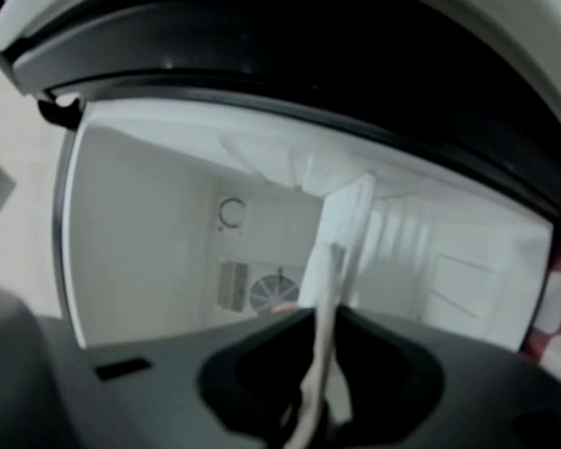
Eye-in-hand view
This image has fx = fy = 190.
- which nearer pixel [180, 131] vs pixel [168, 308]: Pixel [180, 131].
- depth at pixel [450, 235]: 21 cm.
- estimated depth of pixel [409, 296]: 28 cm.
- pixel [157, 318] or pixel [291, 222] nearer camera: Pixel [157, 318].
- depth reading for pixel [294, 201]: 28 cm.
